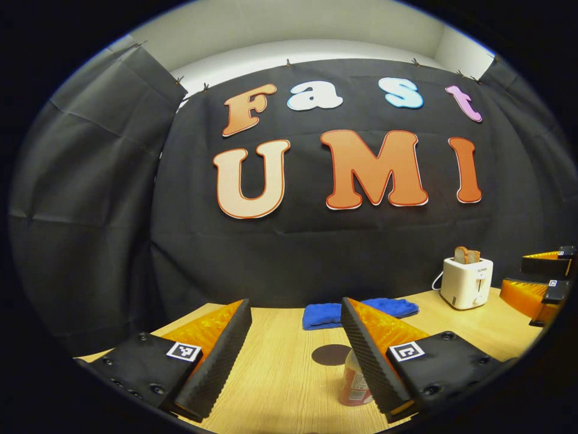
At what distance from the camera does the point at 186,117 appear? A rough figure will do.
around 29 inches
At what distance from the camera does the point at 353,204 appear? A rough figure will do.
around 21 inches
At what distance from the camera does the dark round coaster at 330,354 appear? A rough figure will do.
around 11 inches
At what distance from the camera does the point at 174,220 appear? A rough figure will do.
around 25 inches
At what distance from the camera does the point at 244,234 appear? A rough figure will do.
around 23 inches
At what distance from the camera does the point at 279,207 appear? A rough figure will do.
around 22 inches
